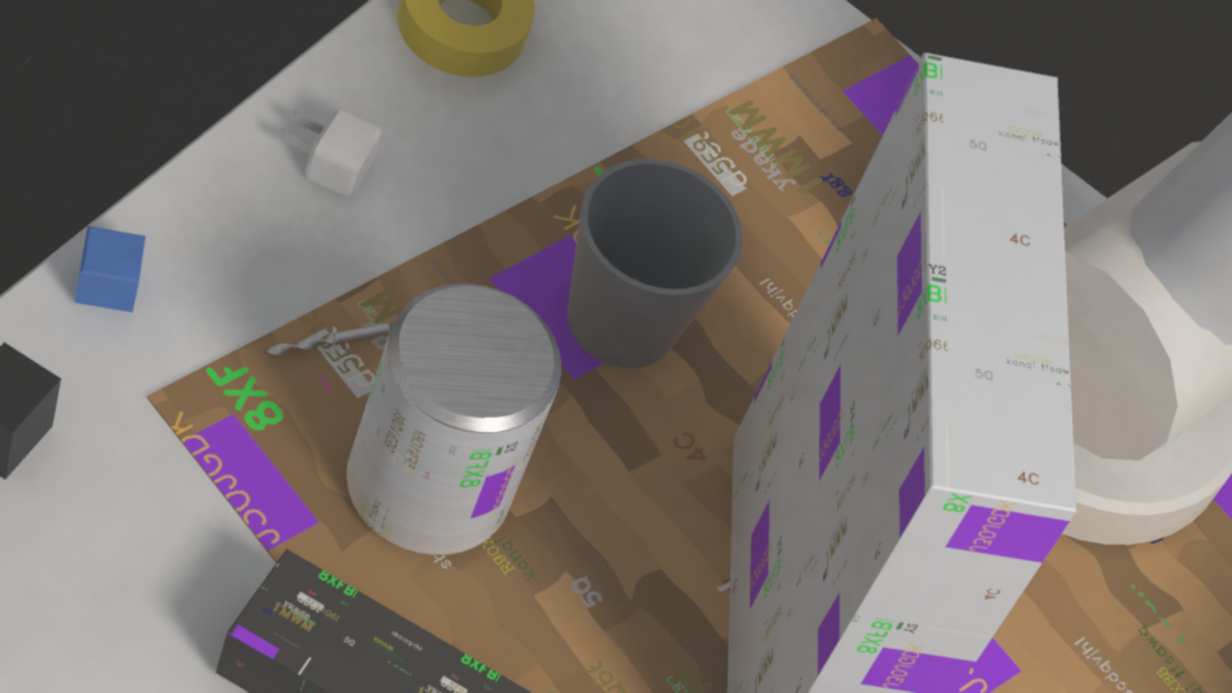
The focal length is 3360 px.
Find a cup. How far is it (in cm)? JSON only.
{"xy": [652, 246], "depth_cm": 155.8}
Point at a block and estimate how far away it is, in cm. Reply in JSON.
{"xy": [110, 269], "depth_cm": 148.4}
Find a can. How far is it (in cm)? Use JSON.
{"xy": [452, 418], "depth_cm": 138.1}
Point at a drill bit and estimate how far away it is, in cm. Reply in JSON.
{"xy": [332, 339], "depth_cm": 151.6}
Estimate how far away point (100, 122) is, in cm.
241.3
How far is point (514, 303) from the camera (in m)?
1.418
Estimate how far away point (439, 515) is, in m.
1.437
